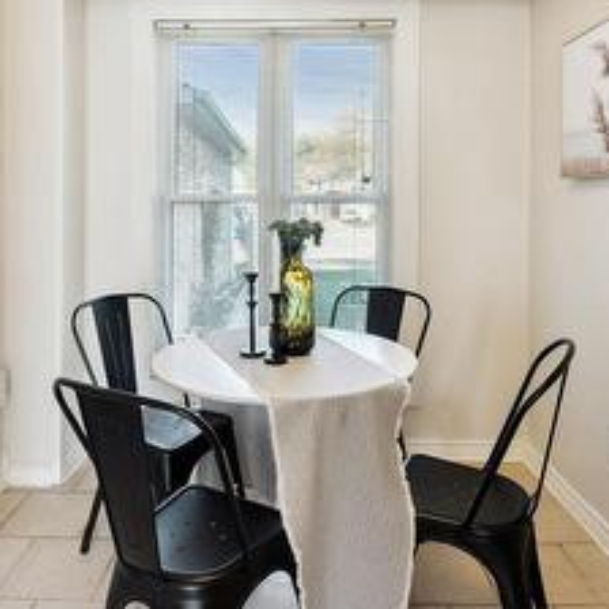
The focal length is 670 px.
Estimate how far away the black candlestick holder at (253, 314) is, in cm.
216.1
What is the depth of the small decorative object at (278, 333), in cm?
212.9
